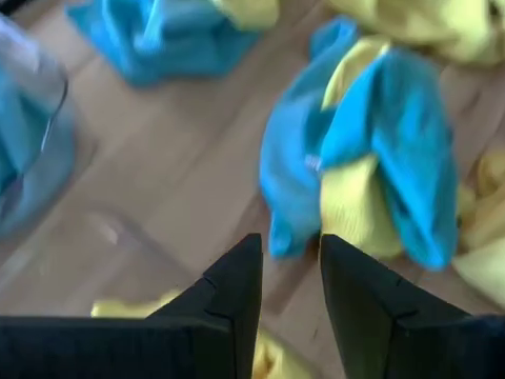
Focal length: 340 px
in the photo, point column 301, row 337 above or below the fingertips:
below
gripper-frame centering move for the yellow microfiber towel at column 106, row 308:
left 145 mm, then down 136 mm
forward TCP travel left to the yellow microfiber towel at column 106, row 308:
140 mm
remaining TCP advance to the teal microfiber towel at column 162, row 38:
240 mm
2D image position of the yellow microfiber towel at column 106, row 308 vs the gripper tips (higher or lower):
lower
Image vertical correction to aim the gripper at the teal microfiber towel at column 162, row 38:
up
